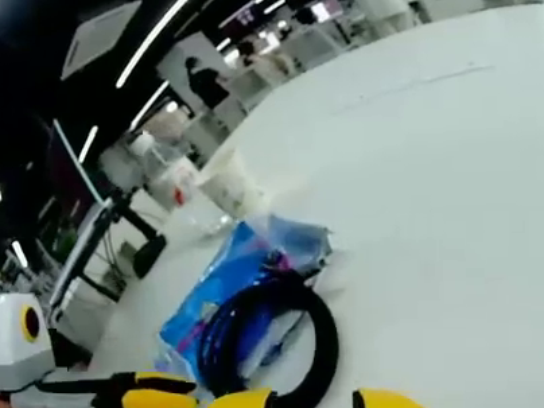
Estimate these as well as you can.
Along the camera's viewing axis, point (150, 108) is 466.7 cm out.
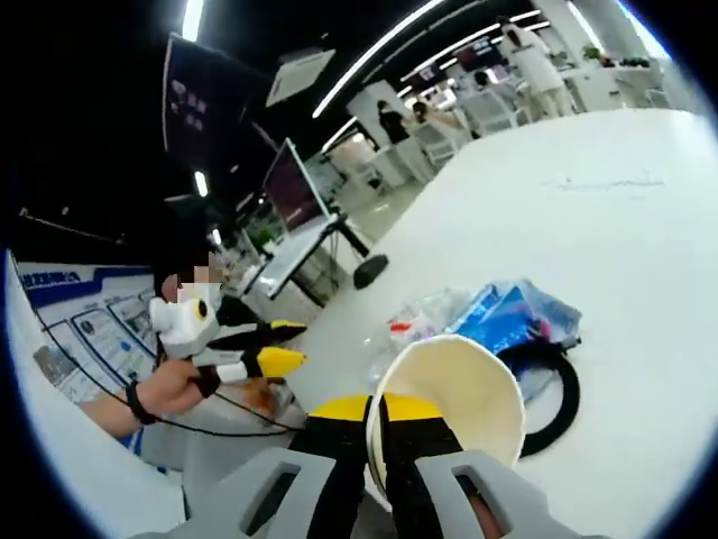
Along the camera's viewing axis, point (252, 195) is 399.4 cm out.
